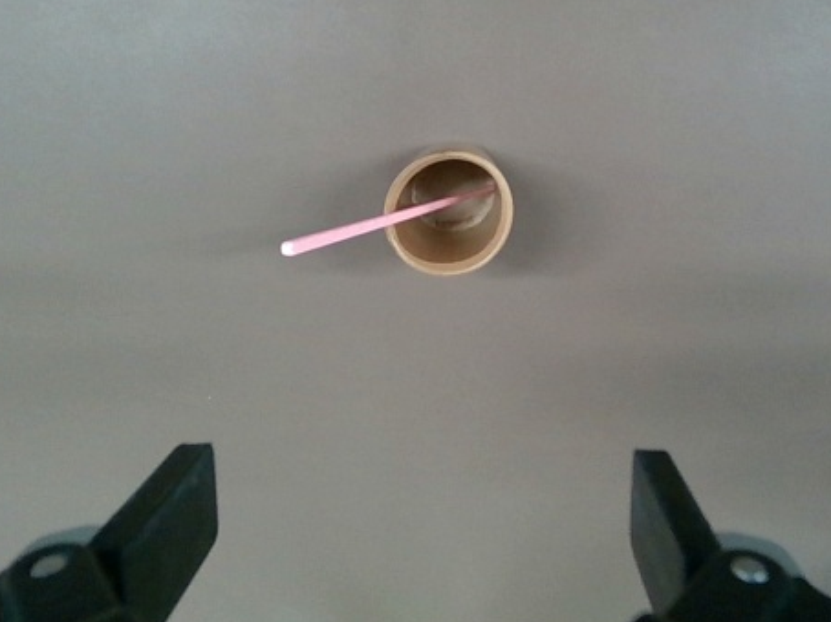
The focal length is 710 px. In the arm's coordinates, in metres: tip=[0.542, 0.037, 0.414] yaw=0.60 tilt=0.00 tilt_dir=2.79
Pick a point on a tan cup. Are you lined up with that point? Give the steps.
Tan cup: pixel (432, 236)
Going straight down, the gripper lands at: (458, 224)
Offset right in the image ~ -0.019 m
Offset up in the image ~ -0.005 m
Image right, in the arm's axes = (cos(yaw), sin(yaw)) = (cos(0.60), sin(0.60)) = (0.825, 0.565)
Image up, in the arm's axes = (-sin(yaw), cos(yaw)) = (-0.565, 0.825)
Move = offset right * image right + offset up * image up = -0.019 * (0.825, 0.565) + (-0.005) * (-0.565, 0.825) = (-0.013, -0.015) m
Goal = tip + move = (0.542, 0.037) + (-0.013, -0.015) = (0.529, 0.022) m
Distance to move = sqrt((-0.013)**2 + (-0.015)**2) = 0.01985 m
Lined up (within 0.02 m)? 0.01985 < 0.02, so yes
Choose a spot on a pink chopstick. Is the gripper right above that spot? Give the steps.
Pink chopstick: pixel (319, 240)
Going straight down, the gripper lands at: (458, 224)
Offset right in the image ~ -0.072 m
Offset up in the image ~ 0.018 m, ignoring height (the point only appears below the landing spot because of the viewpoint)
Image right, in the arm's axes = (cos(yaw), sin(yaw)) = (cos(0.60), sin(0.60)) = (0.825, 0.565)
Image up, in the arm's axes = (-sin(yaw), cos(yaw)) = (-0.565, 0.825)
Move = offset right * image right + offset up * image up = -0.072 * (0.825, 0.565) + 0.018 * (-0.565, 0.825) = (-0.070, -0.026) m
Goal = tip + move = (0.542, 0.037) + (-0.070, -0.026) = (0.472, 0.011) m
Distance to move = sqrt((-0.070)**2 + (-0.026)**2) = 0.075 m
Lined up (within 0.02 m)? 0.075 >= 0.02, so no
